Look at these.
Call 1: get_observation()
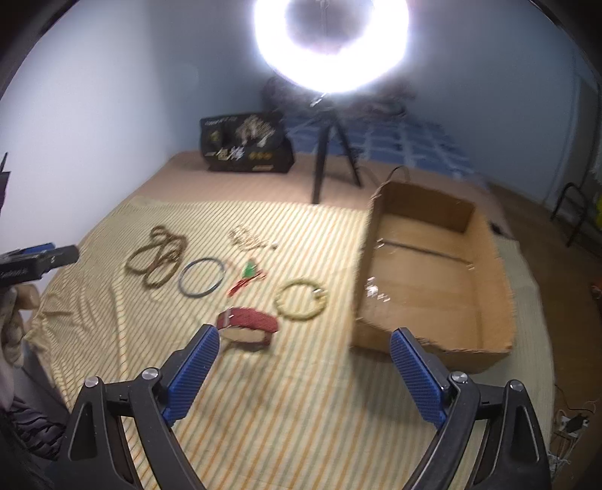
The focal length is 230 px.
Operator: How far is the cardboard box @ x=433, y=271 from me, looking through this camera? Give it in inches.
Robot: 10.9
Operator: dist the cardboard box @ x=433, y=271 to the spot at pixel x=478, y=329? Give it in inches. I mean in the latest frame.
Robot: 4.0
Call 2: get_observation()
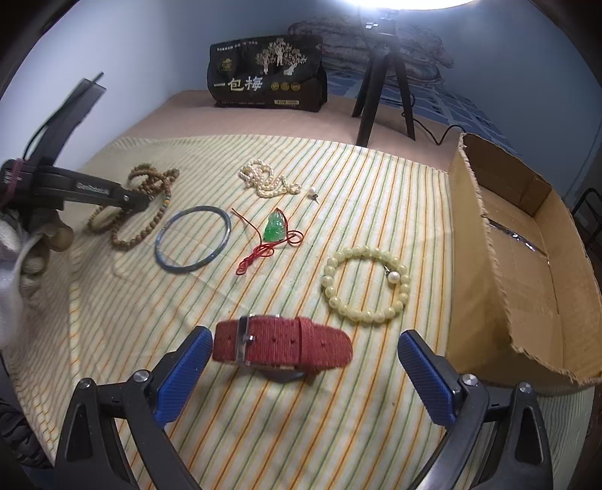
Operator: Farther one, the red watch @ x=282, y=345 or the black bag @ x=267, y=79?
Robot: black bag
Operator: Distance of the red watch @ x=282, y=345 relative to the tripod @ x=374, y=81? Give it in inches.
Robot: 12.5
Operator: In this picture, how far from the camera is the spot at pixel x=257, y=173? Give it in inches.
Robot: 8.8
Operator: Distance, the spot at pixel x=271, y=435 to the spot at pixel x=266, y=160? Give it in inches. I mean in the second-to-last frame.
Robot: 20.0
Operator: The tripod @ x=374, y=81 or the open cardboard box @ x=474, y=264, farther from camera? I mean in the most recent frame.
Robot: tripod
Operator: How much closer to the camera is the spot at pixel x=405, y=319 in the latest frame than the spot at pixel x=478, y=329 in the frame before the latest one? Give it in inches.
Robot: 2.8
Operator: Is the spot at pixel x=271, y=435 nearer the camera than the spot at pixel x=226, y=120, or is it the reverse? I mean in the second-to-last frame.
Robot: spot at pixel x=271, y=435
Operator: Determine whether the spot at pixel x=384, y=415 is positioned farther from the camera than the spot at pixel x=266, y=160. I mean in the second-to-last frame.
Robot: No
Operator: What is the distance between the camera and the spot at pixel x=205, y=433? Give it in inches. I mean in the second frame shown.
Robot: 3.8
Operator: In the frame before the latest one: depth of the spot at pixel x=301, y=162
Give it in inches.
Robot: 21.7
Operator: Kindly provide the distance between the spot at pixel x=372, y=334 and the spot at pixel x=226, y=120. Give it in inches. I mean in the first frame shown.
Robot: 21.1
